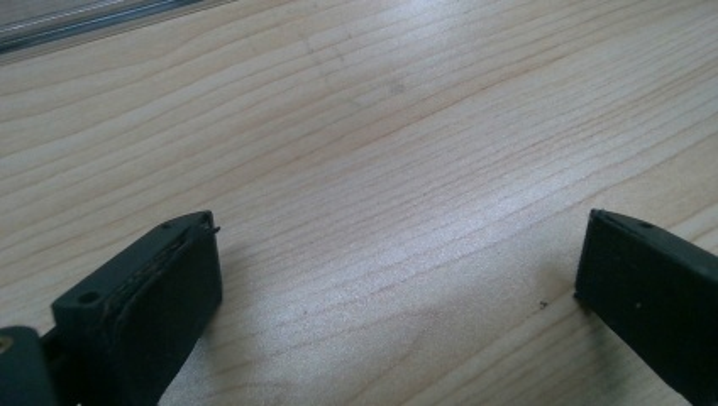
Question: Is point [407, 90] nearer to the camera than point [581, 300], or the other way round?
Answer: point [581, 300]

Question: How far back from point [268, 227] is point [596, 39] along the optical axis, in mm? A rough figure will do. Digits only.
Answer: 32

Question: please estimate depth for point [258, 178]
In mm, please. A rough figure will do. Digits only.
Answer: 112

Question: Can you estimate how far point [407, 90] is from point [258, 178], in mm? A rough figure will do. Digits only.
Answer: 59

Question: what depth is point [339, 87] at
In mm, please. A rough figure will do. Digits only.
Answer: 127

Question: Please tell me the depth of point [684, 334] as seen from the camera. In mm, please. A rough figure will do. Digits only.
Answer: 62

